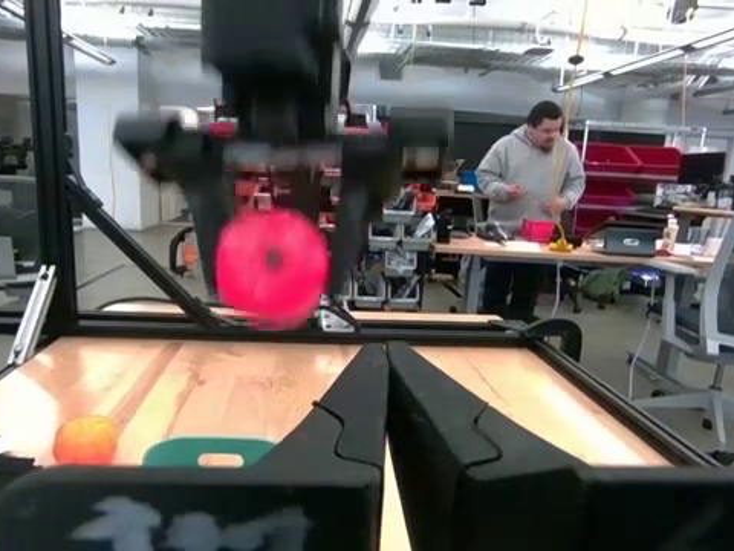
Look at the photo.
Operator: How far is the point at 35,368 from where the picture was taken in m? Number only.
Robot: 0.59
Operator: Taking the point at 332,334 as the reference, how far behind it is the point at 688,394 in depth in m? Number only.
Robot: 1.54
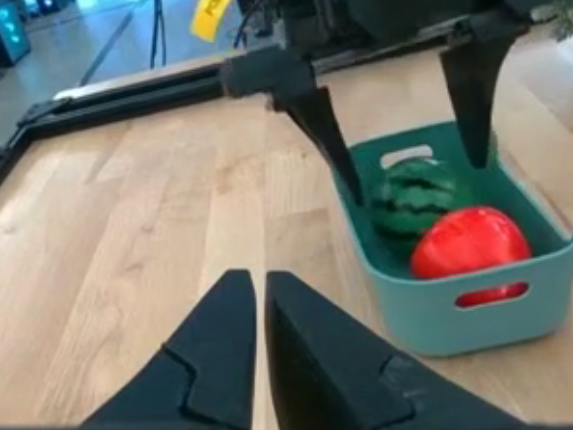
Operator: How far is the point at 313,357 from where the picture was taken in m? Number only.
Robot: 0.08
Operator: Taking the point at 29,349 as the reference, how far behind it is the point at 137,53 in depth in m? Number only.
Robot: 3.37
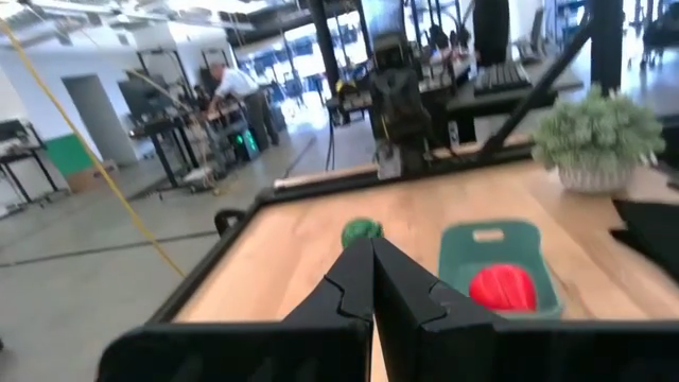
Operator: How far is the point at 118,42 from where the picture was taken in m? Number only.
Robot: 5.03
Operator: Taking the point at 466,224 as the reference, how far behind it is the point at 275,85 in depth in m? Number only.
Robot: 4.60
